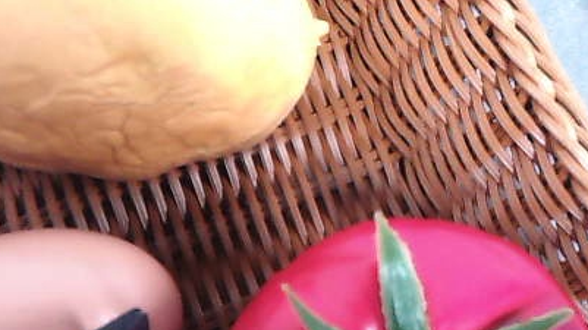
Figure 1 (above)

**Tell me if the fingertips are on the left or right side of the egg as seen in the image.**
right

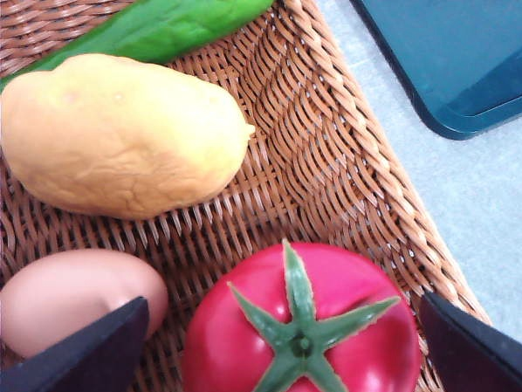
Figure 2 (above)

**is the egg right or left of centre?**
left

